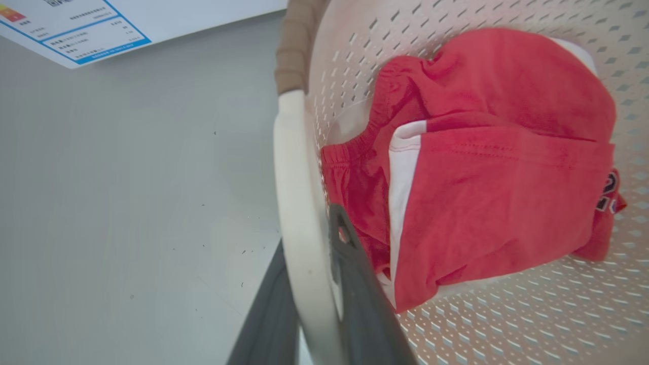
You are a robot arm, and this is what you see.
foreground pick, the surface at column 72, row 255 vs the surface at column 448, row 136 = the surface at column 448, row 136
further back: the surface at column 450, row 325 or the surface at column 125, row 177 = the surface at column 125, row 177
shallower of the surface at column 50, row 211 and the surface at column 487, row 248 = the surface at column 487, row 248
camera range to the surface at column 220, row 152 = 22.8 centimetres
